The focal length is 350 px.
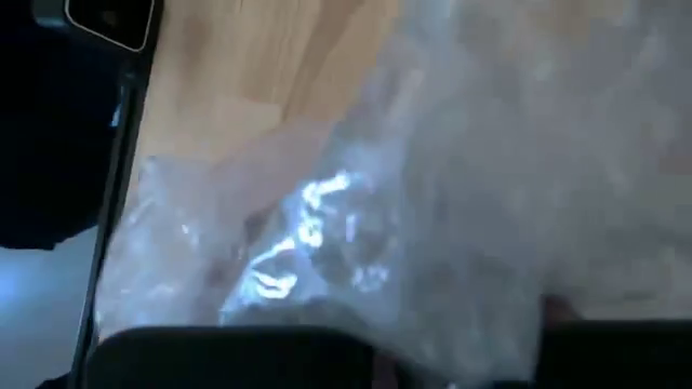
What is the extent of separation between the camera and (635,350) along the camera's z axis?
0.035 metres

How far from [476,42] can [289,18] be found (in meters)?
0.097

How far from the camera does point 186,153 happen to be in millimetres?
205

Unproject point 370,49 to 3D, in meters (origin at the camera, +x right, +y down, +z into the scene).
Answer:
(0.012, -0.072, 0.173)

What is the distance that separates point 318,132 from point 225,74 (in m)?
0.068

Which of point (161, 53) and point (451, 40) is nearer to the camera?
point (451, 40)

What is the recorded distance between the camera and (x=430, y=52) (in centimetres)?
15.7

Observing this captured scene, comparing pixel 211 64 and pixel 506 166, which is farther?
pixel 211 64

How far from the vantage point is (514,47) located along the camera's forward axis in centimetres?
15.2

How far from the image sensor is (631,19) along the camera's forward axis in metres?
0.140

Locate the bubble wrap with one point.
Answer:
(434, 249)

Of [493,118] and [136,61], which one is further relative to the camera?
[136,61]

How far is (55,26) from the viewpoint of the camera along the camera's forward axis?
170mm

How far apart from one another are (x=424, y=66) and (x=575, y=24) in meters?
0.064

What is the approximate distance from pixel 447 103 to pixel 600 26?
0.068 m

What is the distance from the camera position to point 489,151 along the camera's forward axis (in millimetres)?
155

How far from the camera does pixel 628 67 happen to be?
0.140 meters

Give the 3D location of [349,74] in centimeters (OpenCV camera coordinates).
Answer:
(0.2, -6.1, 17.6)
